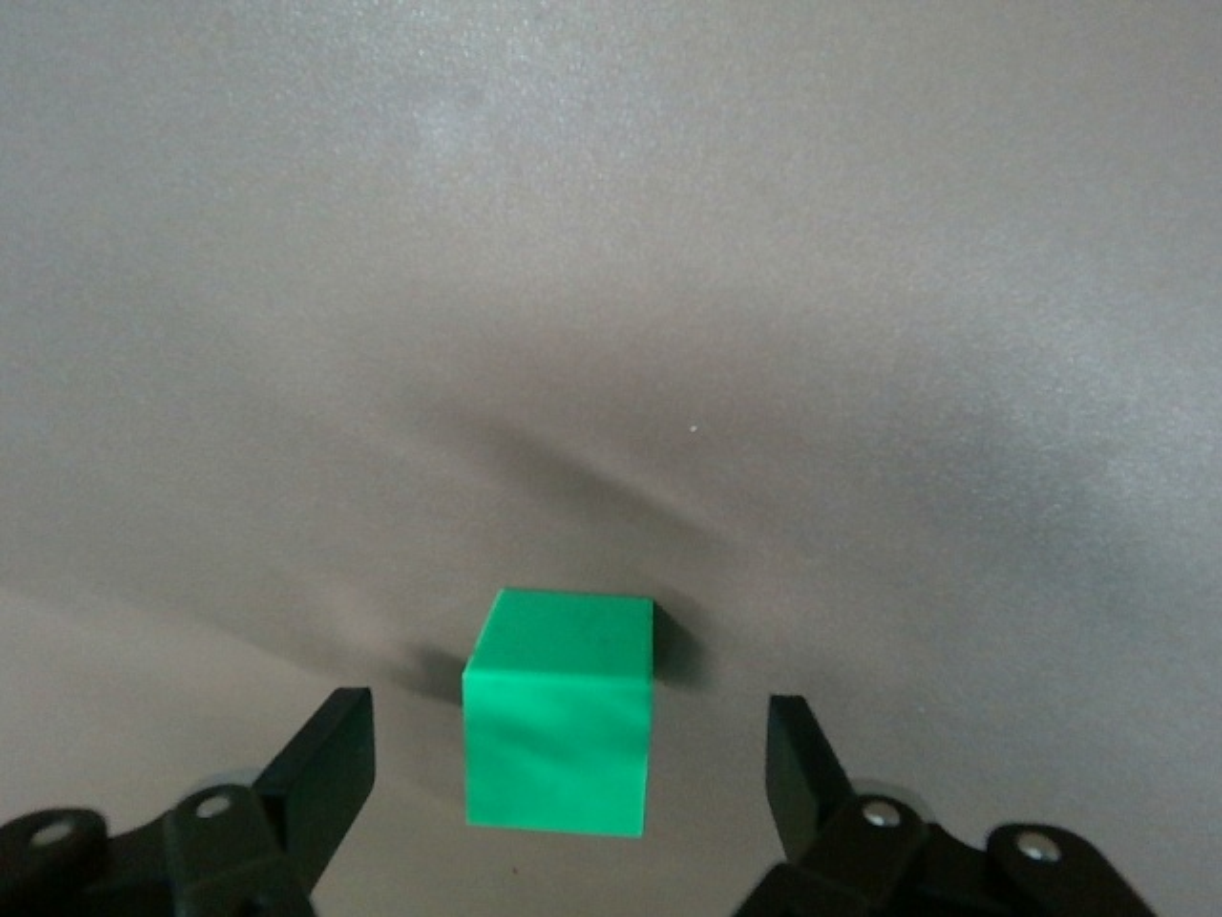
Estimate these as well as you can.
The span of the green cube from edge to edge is 34 mm.
